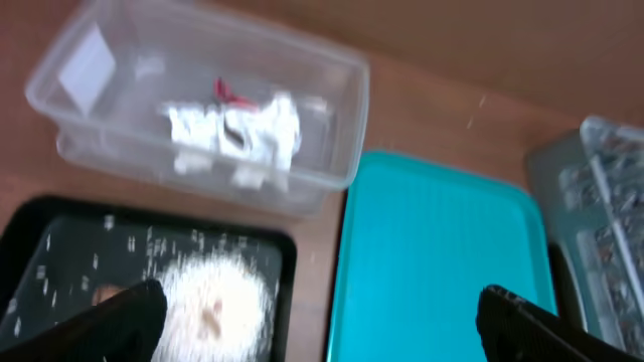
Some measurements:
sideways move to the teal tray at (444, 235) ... 0.171 meters to the right.
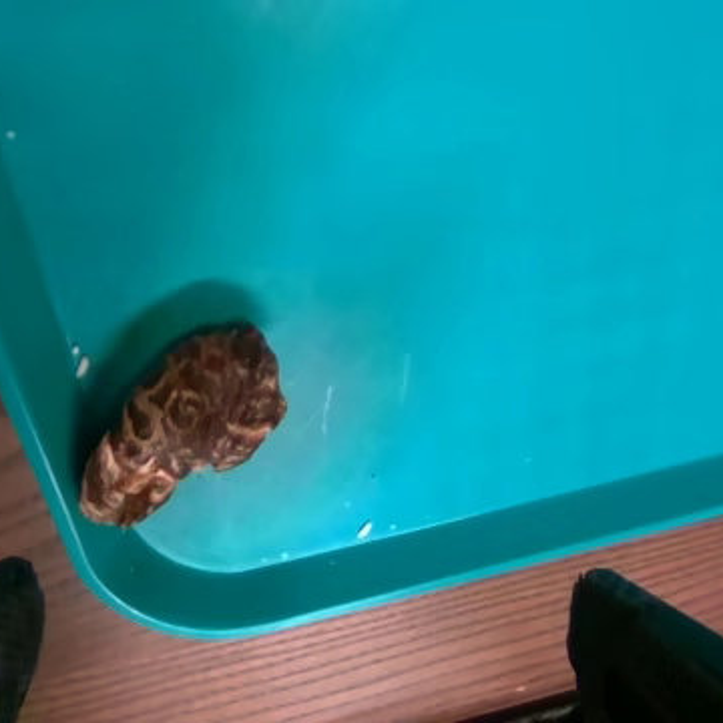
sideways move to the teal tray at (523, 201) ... 0.060 meters to the right.
